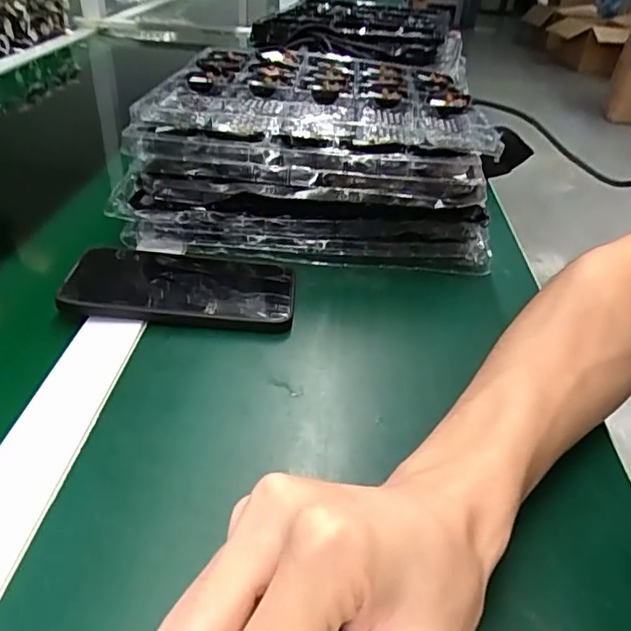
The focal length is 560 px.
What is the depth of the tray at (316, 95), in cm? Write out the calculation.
Opposite edges: (128, 109), (503, 147)
Real size ≈ 36.1 cm
Size in the image = √((503 - 128)² + (147 - 109)²) = 377 px
Distance = focal length × real size / size in the image = 560 × 36.1 / 377 = 53.6 cm
